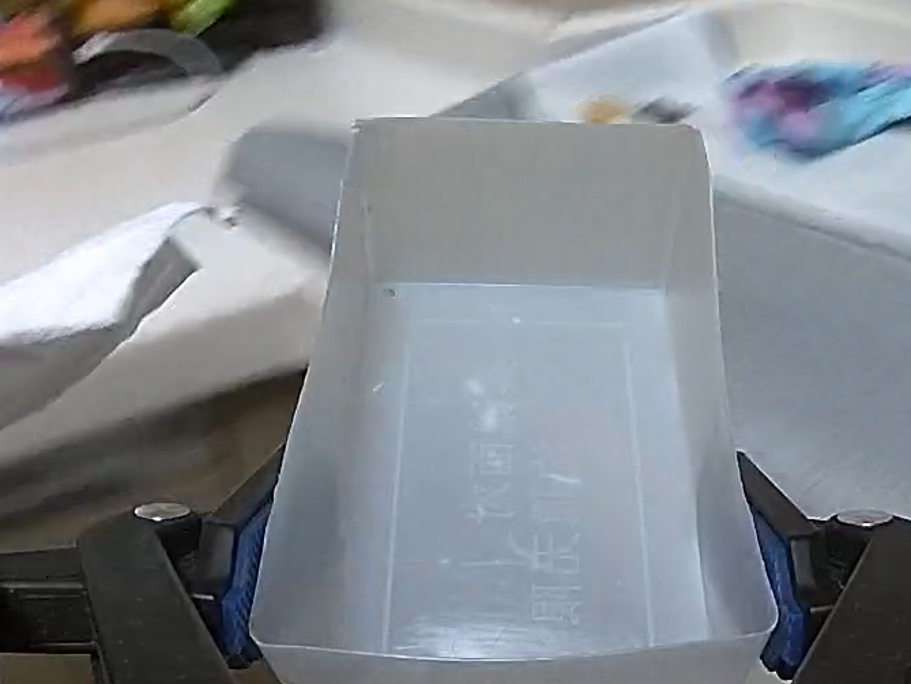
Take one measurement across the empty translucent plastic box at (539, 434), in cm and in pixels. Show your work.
Actual size ≈ 6.0 cm
Edges: (292, 428), (732, 439)
Size in the image = √((732 − 292)² + (439 − 428)²) = 440 px
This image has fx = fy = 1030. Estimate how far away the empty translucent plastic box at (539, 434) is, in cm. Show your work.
Depth = focal length × actual size / size in the image = 1030 × 6.0 / 440 = 14.0 cm
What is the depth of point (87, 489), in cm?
40.0
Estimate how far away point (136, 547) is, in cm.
8.7
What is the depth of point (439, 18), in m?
0.712
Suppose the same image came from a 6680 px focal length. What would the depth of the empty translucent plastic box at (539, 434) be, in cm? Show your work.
Depth = focal length × actual size / size in the image = 6680 × 6.0 / 440 = 91.1 cm
